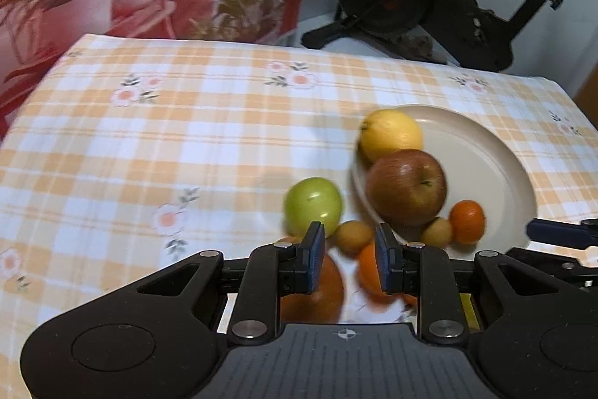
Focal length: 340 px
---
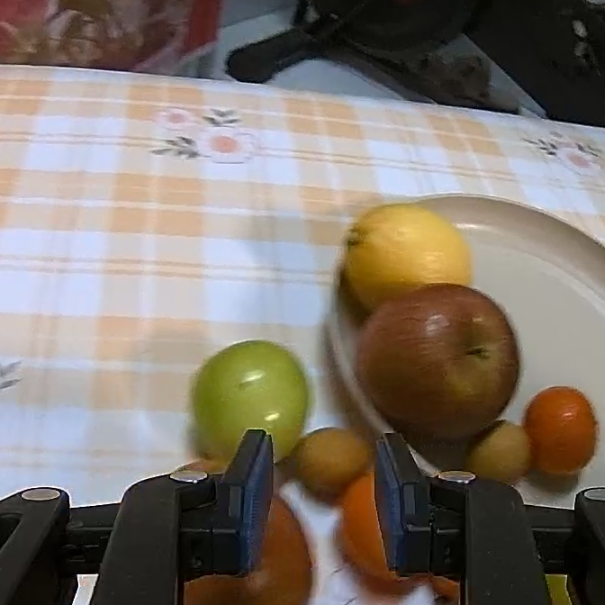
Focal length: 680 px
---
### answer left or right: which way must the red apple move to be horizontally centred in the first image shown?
left

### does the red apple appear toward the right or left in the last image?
right

